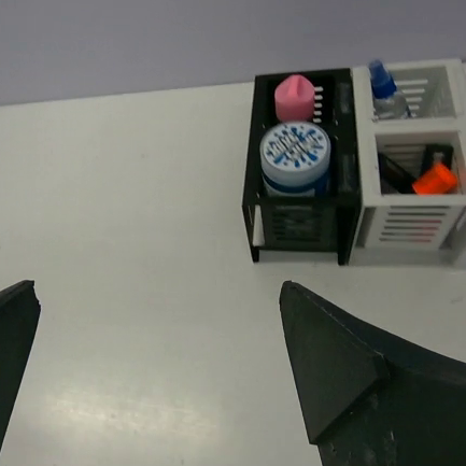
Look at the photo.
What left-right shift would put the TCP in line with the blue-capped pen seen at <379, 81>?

0.223 meters right

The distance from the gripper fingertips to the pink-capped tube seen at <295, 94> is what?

0.359 meters

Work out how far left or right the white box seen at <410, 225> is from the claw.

0.231 meters right

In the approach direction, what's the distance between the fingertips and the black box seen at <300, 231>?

0.220 meters

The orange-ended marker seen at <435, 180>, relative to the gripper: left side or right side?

right

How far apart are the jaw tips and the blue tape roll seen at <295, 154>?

0.281 meters

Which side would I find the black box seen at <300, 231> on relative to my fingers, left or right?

right

